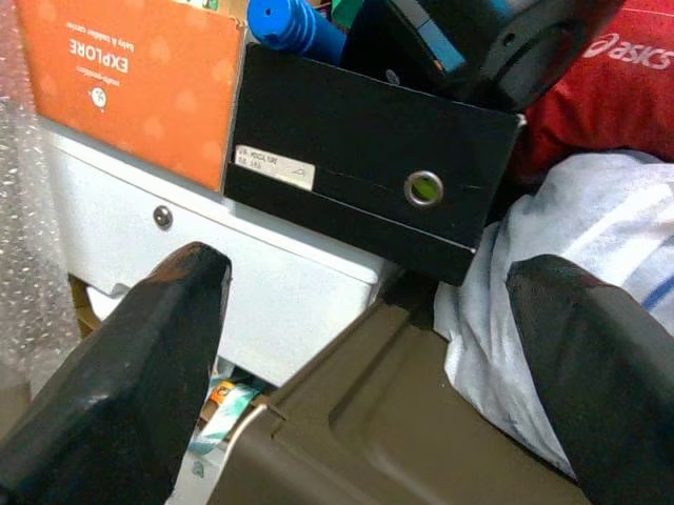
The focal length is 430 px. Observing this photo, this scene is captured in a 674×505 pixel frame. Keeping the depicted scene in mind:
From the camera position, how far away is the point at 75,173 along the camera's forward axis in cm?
42.7

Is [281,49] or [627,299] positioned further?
[281,49]

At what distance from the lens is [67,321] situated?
1.559 ft

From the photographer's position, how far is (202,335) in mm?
78

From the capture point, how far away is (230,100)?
0.331 m

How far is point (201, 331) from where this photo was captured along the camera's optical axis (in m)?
0.077

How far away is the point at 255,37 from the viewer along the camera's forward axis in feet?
0.939

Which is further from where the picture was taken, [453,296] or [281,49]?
[453,296]

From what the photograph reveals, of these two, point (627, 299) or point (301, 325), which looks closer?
point (627, 299)

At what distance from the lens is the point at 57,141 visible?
0.421 meters

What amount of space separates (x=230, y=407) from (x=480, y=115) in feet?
1.300

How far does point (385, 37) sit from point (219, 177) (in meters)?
0.175

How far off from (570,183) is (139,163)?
37.3cm

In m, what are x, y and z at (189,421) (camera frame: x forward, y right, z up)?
(0.075, -0.026, -0.031)

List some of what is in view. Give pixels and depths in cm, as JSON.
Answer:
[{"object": "blue tube", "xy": [296, 25], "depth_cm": 28.4}]

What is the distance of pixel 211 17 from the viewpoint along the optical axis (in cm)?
31.6

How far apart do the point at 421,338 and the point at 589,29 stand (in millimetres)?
249

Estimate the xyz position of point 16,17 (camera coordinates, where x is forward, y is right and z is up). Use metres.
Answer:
(0.383, -0.287, 0.207)
